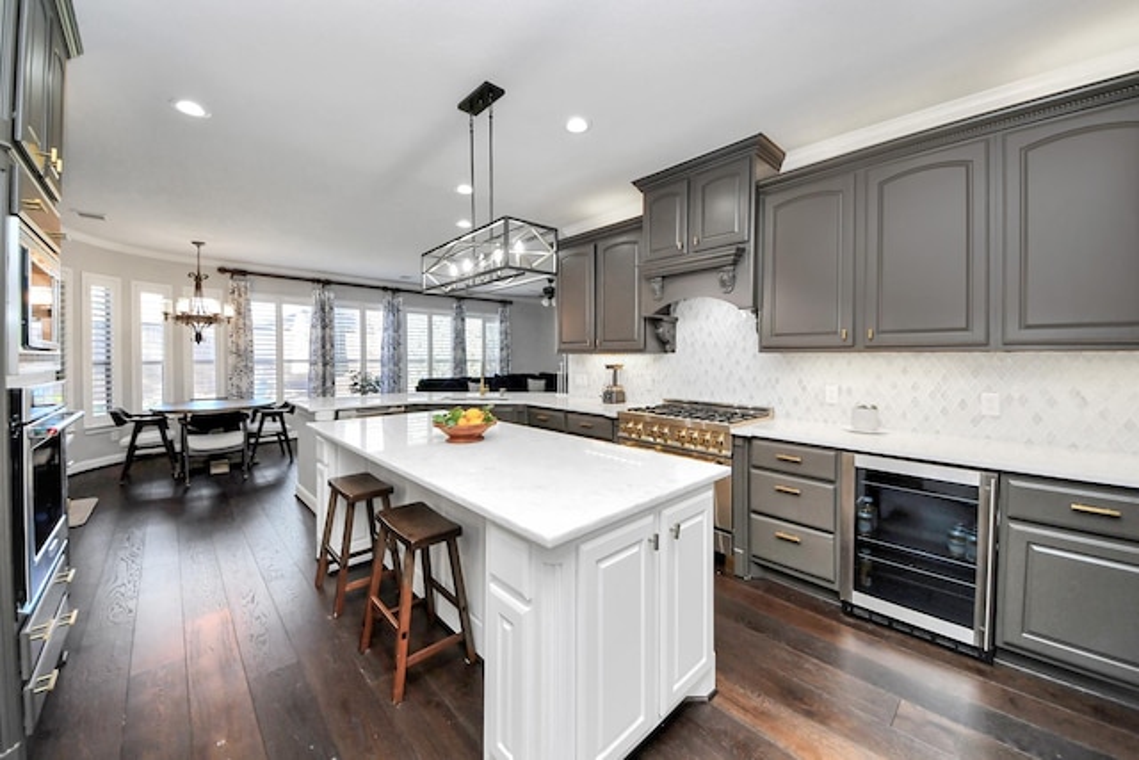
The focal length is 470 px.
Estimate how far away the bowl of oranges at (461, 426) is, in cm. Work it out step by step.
Edge pixels: (433, 422), (497, 420)
Real size ≈ 33.2 cm
Apparent size = √((497 − 433)² + (422 − 420)²) = 64 px
Distance from the camera = focal length × real size ÷ apparent size = 470 × 33.2 ÷ 64 = 243.8 cm
